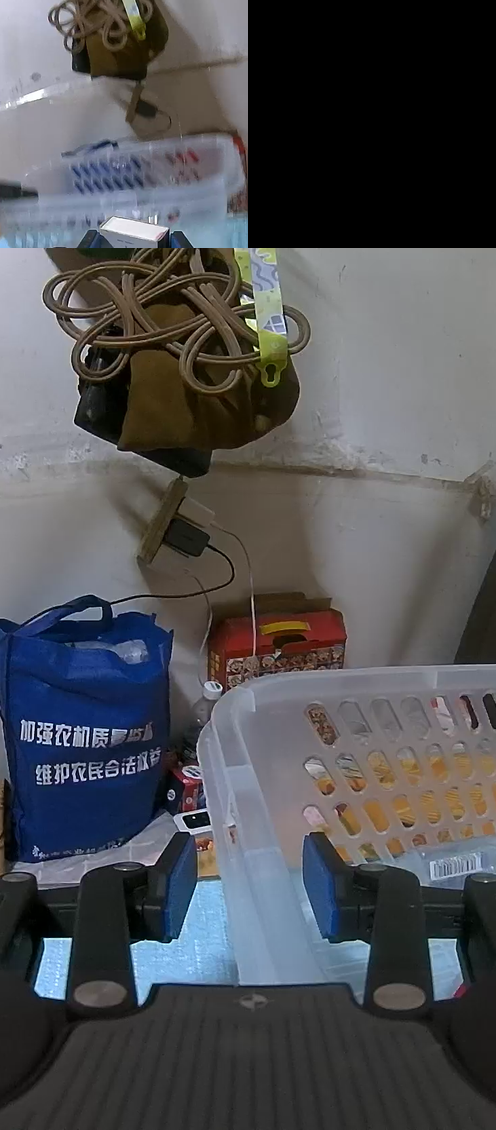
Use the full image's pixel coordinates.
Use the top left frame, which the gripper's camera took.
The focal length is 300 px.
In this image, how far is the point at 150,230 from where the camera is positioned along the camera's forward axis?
11.9cm

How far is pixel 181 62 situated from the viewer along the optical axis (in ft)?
3.46

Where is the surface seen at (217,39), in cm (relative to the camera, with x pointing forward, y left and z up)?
(104.4, -33.4, 31.3)

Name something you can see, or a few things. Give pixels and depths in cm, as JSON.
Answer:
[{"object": "basket", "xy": [150, 174], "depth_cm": 42.3}]

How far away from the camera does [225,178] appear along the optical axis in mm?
234

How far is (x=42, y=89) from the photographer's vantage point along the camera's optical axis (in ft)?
3.45

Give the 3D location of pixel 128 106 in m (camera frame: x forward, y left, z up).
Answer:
(1.062, -0.013, 0.061)

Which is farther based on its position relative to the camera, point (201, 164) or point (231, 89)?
point (231, 89)

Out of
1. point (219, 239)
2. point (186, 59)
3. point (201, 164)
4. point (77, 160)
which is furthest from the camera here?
point (186, 59)

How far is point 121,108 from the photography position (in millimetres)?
1063

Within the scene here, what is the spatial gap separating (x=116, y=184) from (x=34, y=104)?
27.73 inches

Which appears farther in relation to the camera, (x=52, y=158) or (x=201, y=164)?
(x=52, y=158)

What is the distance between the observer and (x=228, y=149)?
12.76 inches

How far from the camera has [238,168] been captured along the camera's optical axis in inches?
9.95

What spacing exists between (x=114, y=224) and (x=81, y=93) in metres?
0.95

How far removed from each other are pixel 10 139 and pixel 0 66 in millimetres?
268

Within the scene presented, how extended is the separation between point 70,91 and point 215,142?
74.9 cm

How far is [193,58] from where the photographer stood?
105.2 centimetres
